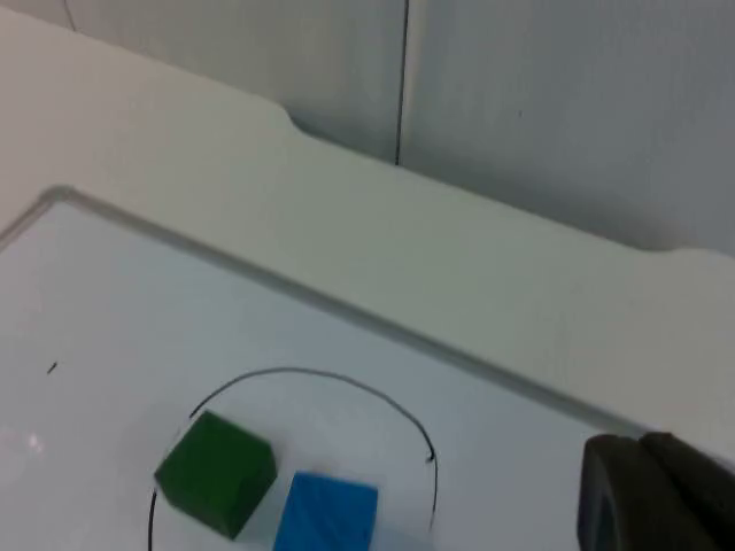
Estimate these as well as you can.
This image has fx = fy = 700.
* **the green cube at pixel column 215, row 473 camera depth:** 16.0 inches
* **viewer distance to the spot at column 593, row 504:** 4.5 inches
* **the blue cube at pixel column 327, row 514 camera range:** 15.3 inches
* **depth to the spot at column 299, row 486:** 15.7 inches
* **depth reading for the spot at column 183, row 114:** 27.2 inches
